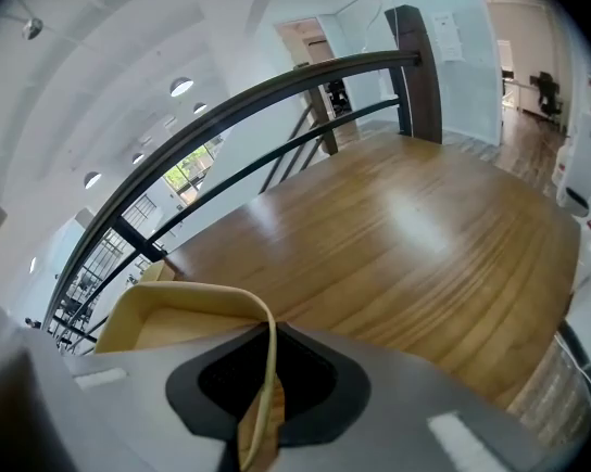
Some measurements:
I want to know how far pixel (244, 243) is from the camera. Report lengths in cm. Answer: roughly 33.4cm
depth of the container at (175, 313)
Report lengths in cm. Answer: roughly 12.7cm
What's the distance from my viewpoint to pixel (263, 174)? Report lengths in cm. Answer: roughly 190.4cm
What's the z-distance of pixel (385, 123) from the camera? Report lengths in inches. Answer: roughly 101.4in
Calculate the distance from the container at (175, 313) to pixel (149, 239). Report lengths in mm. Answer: roughly 645mm
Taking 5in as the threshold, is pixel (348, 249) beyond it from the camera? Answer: yes
